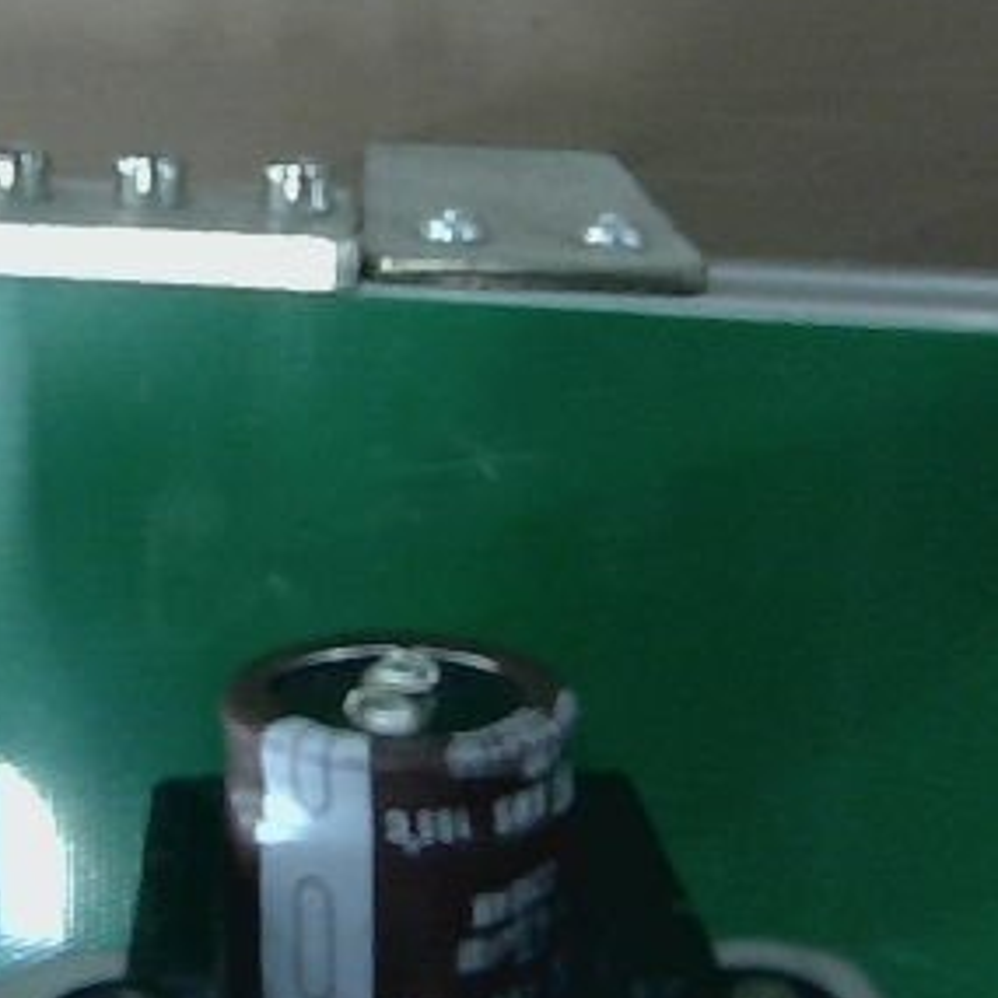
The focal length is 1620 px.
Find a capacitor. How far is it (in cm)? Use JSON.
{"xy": [397, 765], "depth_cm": 12.7}
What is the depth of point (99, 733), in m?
0.17
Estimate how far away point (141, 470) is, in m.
0.16
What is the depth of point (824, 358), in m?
0.16
